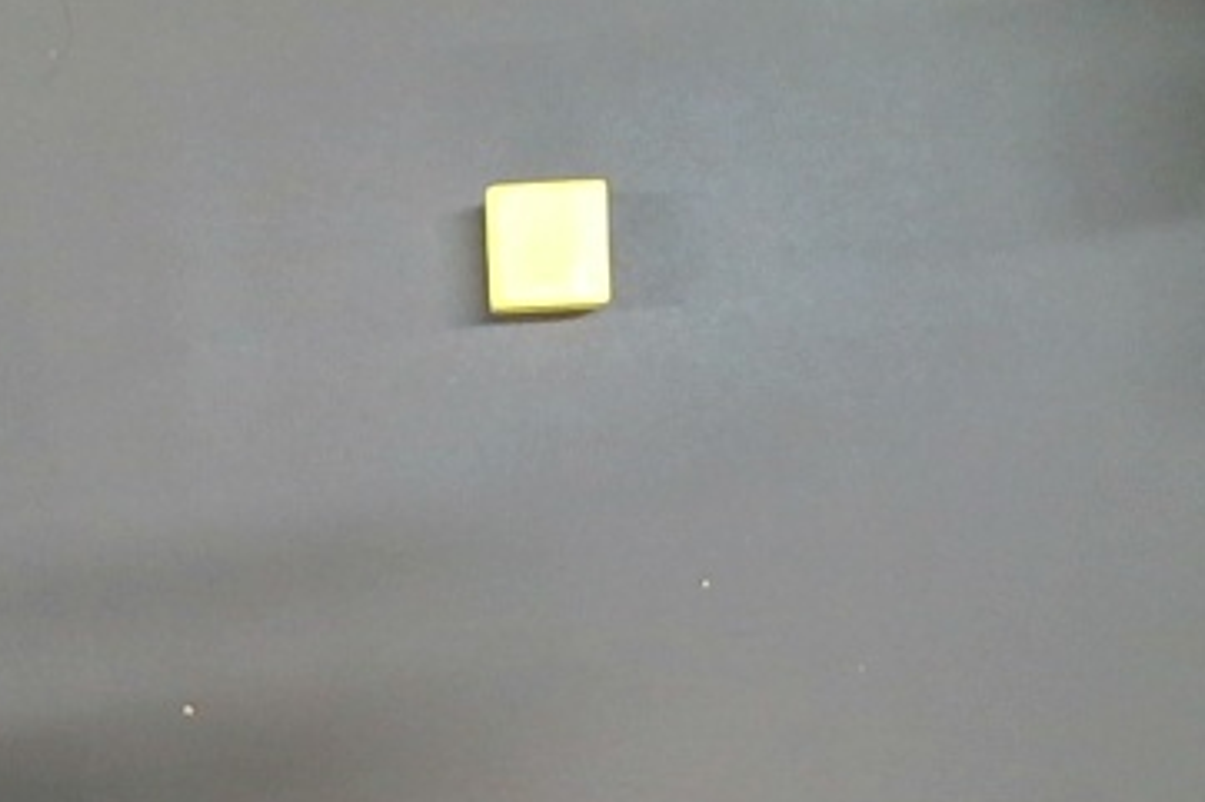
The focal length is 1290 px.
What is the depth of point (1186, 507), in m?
0.562
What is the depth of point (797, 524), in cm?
57.0
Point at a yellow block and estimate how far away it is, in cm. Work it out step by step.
Pixel: (547, 231)
Edge pixels: (545, 185), (550, 311)
Size in the image = sqrt((550 - 545)**2 + (311 - 185)**2) = 126 px
Actual size ~ 5.0 cm
Depth = focal length * actual size / size in the image = 1290 * 5.0 / 126 = 51.2 cm
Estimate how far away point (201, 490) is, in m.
0.579
